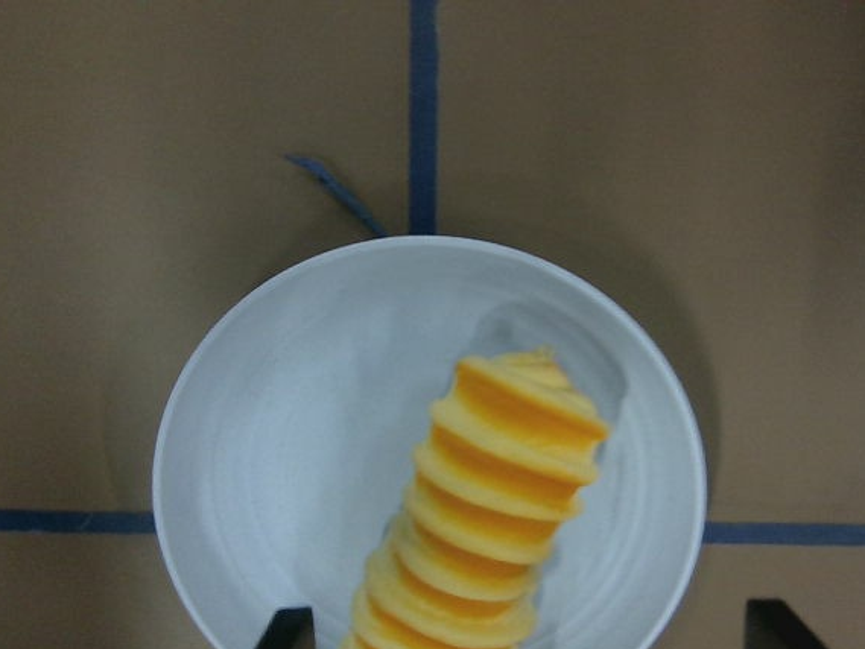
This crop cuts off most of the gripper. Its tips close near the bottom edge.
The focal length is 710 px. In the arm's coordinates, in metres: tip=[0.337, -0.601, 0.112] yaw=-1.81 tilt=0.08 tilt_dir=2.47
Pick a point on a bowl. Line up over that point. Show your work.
Bowl: at (295, 417)
Going straight down, the gripper lands at: (517, 497)
Gap right in the image ≈ -0.085 m
Gap up in the image ≈ 0.017 m
Image right, in the arm's axes = (cos(yaw), sin(yaw)) = (cos(-1.81), sin(-1.81)) = (-0.237, -0.972)
Image up, in the arm's axes = (-sin(yaw), cos(yaw)) = (0.972, -0.237)
Move = gap right * image right + gap up * image up = -0.085 * (-0.237, -0.972) + 0.017 * (0.972, -0.237) = (0.037, 0.079) m
New position = tip + move = (0.337, -0.601) + (0.037, 0.079) = (0.374, -0.522) m
Length of the move = sqrt(0.037^2 + 0.079^2) = 0.087 m
Lined up before the move (within 0.02 m)? 0.087 >= 0.02, so no
